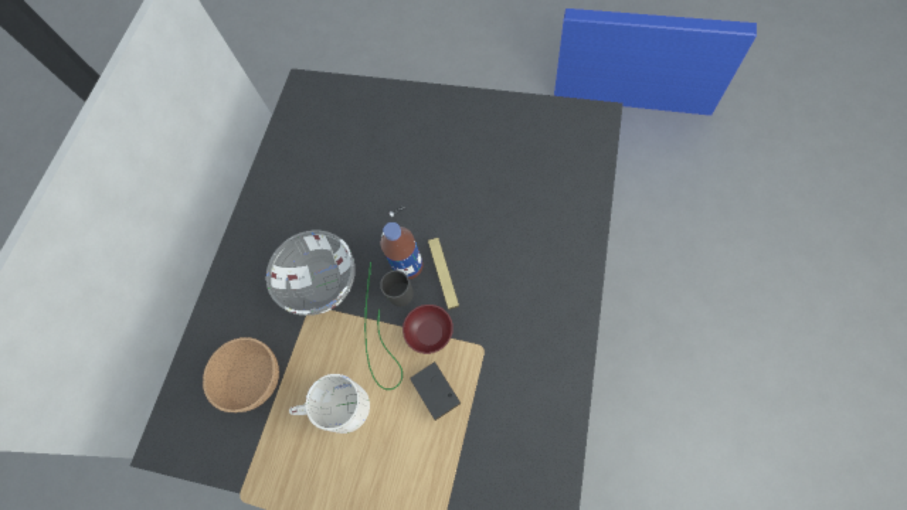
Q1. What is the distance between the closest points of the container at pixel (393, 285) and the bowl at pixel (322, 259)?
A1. 5.6 cm

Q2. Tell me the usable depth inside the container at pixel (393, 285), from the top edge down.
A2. 5.7 cm

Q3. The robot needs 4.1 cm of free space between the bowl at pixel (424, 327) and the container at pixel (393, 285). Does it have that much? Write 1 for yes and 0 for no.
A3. 0

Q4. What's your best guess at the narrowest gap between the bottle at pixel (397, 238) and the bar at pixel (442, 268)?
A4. 2.3 cm

